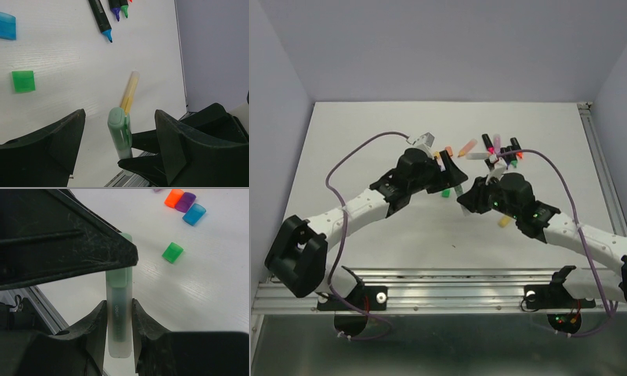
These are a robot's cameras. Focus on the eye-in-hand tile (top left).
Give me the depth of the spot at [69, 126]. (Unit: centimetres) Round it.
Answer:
11 centimetres
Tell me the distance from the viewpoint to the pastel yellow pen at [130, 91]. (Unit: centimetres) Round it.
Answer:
38 centimetres
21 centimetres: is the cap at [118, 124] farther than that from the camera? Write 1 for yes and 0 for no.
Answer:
0
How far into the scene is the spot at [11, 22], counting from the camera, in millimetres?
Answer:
205 millimetres
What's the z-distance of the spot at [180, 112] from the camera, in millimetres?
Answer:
616 millimetres
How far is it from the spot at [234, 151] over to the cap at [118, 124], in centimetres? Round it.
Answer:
9 centimetres
